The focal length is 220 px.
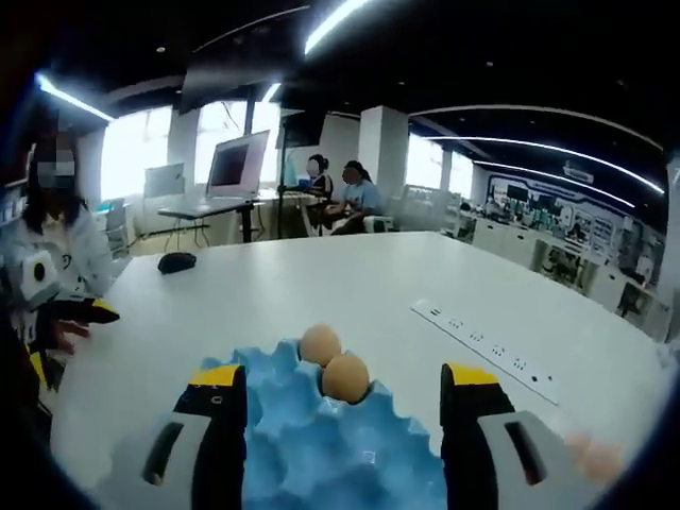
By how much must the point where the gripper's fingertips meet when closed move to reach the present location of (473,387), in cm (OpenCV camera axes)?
(4.8, 0.1, -5.0)

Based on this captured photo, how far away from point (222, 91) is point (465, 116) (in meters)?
4.51

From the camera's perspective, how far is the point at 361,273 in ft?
1.56

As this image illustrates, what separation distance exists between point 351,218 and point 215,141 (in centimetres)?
346.4

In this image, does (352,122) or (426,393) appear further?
(352,122)

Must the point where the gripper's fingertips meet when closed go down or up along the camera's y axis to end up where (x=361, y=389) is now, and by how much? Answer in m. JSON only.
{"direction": "down", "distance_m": 0.043}

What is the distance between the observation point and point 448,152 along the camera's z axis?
528.8 centimetres

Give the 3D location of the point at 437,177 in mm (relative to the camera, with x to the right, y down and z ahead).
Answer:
(2543, -2308, 5387)

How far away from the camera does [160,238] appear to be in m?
3.20

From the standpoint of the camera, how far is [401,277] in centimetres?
47.3

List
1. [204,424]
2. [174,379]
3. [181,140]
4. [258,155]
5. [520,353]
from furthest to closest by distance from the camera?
[181,140] > [258,155] > [520,353] > [174,379] > [204,424]

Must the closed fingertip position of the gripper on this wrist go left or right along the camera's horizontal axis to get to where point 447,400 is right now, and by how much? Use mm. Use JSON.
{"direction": "right", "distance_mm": 35}

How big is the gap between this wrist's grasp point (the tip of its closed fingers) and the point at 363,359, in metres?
0.13

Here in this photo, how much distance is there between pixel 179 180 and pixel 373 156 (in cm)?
374.6

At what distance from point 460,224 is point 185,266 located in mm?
2873

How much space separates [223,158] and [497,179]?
7.09m

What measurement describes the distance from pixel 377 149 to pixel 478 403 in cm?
435.9

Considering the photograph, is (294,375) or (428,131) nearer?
(294,375)

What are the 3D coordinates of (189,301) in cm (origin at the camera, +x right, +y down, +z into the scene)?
(-25.8, 6.4, 30.9)

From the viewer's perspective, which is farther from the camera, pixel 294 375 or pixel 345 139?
pixel 345 139

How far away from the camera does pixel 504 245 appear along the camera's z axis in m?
1.96

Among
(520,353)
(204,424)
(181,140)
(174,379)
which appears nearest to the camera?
(204,424)

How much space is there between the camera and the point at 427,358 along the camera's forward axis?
0.24 metres

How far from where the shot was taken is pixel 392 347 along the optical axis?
264 millimetres

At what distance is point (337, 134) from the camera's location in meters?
4.35

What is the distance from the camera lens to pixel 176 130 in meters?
2.85

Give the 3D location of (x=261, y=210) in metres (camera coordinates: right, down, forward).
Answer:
(-0.776, -0.498, 2.001)
